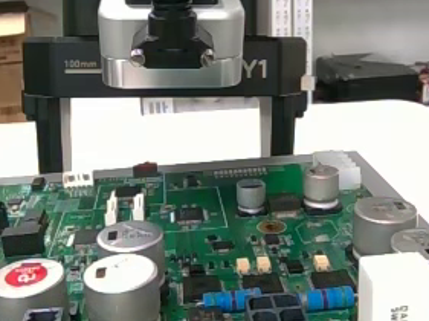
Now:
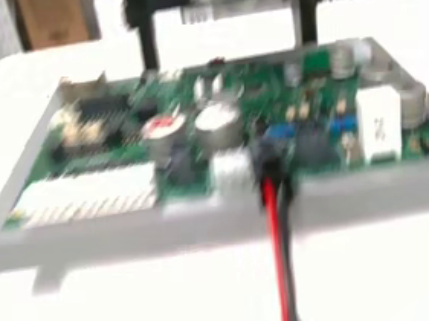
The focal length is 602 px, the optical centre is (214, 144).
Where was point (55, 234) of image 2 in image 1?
out of view
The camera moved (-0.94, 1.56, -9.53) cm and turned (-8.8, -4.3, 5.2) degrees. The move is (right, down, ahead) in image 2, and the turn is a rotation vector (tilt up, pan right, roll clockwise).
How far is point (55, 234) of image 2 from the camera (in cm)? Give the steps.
Same point in image 1: out of view, so can't triangulate
Depth by eye ≈ 22.8 cm
